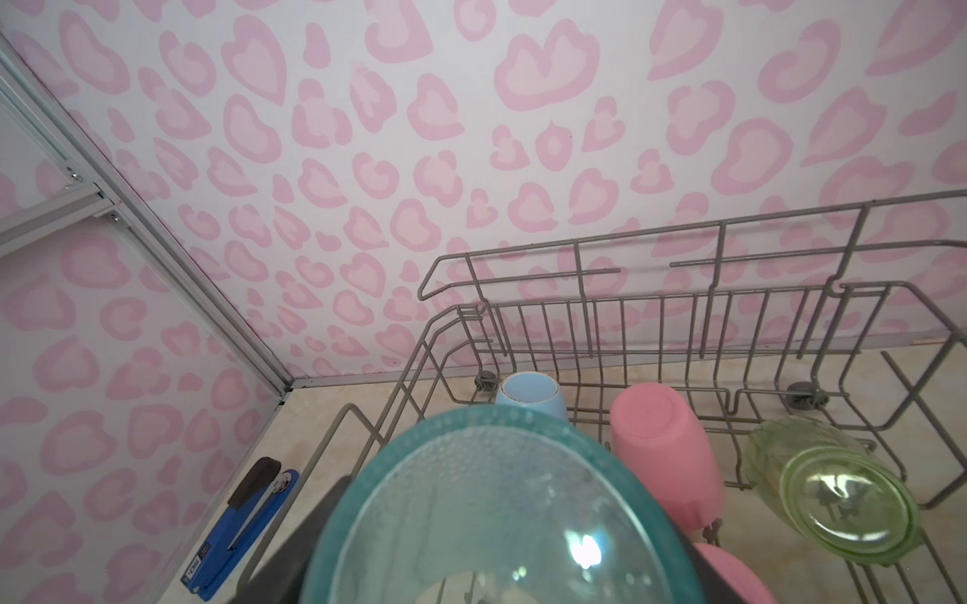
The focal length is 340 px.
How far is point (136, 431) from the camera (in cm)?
48.9
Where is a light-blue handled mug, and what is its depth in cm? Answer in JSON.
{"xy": [529, 391], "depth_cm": 32.3}
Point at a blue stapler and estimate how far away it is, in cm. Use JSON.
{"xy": [257, 500], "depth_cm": 45.5}
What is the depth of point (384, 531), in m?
0.07
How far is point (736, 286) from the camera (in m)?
0.44
